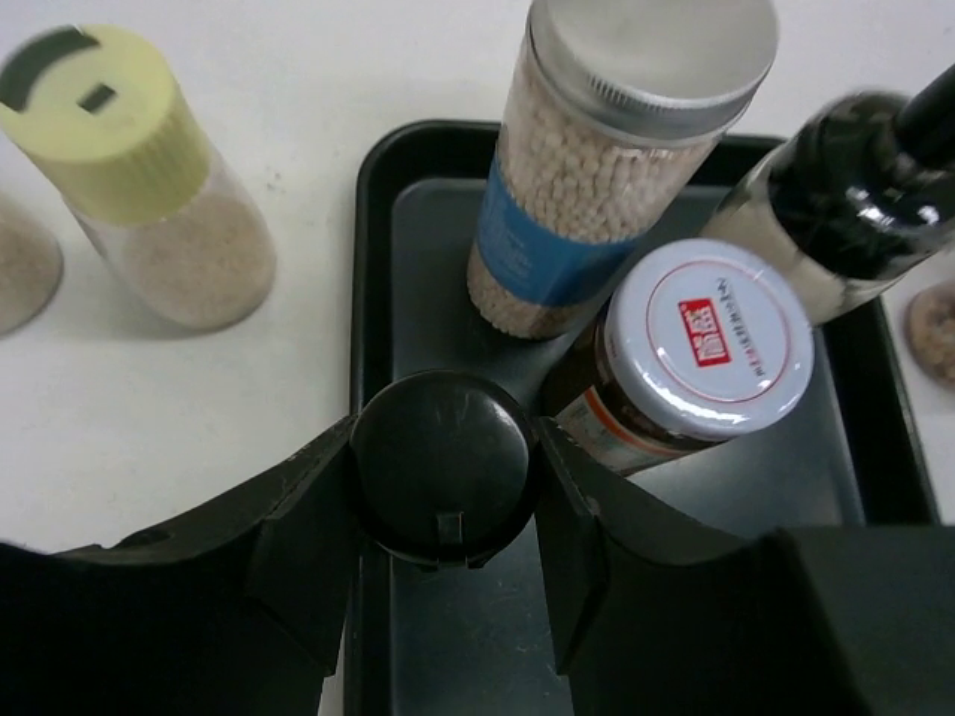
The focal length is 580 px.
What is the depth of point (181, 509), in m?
0.229
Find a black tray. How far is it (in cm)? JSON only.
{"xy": [455, 640], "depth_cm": 22.5}
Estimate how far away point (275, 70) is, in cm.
29.7
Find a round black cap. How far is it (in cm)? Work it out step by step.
Pixel: (442, 440)
Edges: (440, 371), (445, 564)
Size in the image = √((445 − 440)² + (564 − 371)²) = 193 px
Real size ≈ 4.0 cm
Distance = focal length × real size / size in the image = 580 × 4.0 / 193 = 12.0 cm
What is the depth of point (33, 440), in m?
0.231
